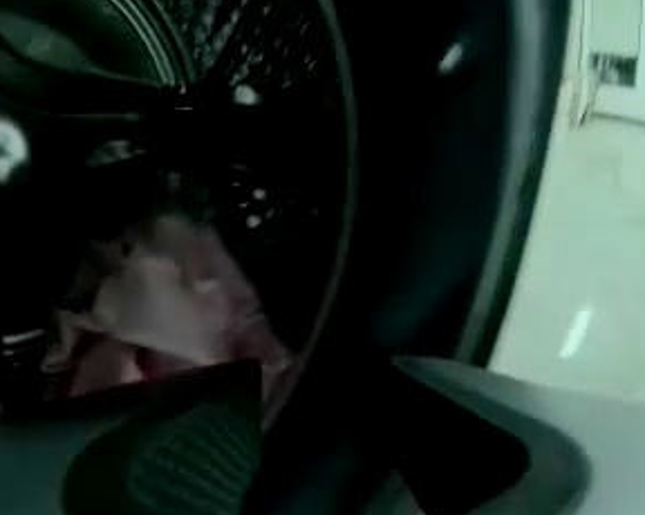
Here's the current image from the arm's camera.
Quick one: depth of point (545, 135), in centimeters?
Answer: I'd say 17.9 cm.
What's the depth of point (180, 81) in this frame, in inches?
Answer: Point (180, 81) sits about 16.3 in away.
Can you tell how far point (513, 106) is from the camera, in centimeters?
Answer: 11.7 cm, roughly.
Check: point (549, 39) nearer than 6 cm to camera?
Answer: Nope.
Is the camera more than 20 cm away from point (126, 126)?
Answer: Yep.
